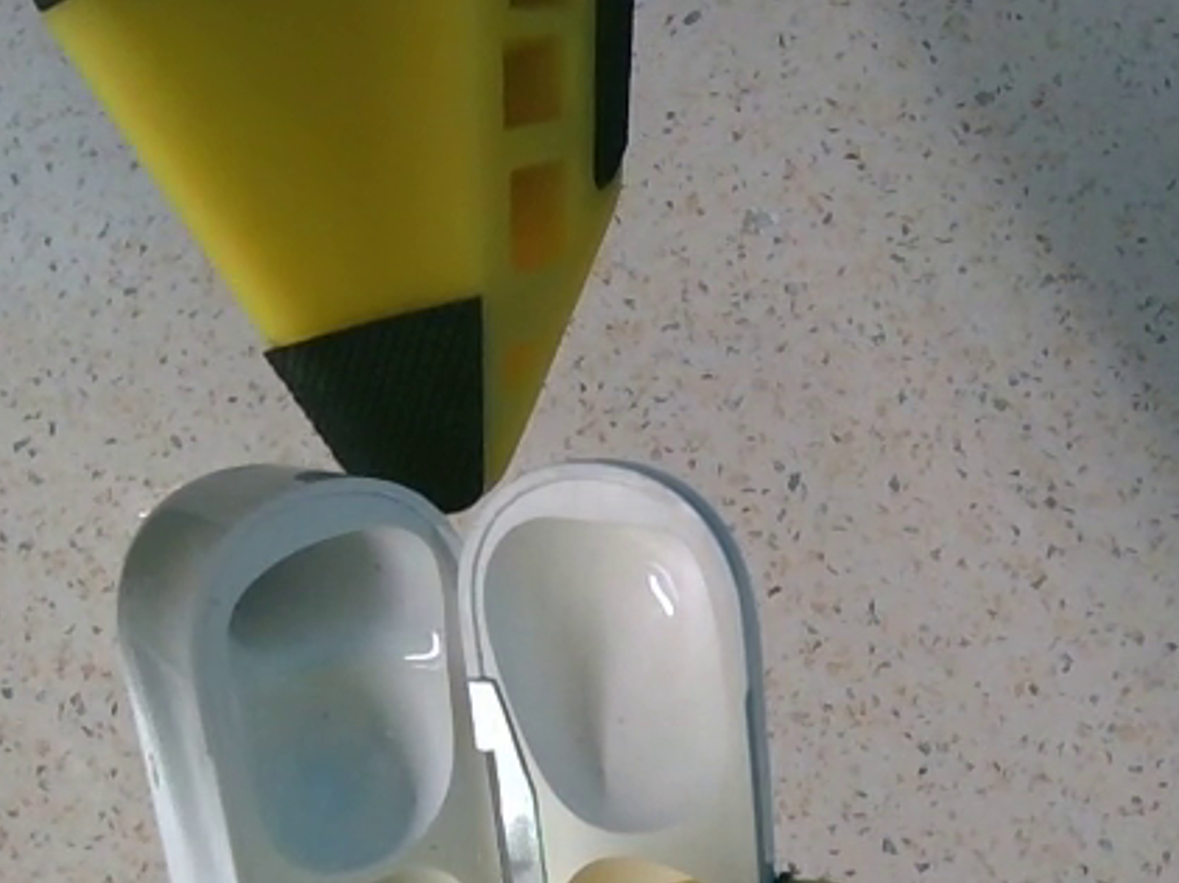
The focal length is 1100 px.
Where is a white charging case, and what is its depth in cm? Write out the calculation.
Position in the image: (414, 727)
Opposite edges: (157, 819), (758, 689)
Size in pixels = √((758 − 157)² + (819 − 689)²) = 615 px
Physical size ≈ 4.4 cm
Distance from the camera = focal length × physical size ÷ size in pixels = 1100 × 4.4 ÷ 615 = 7.9 cm
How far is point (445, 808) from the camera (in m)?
0.085
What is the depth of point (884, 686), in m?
0.284
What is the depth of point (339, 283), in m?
0.094
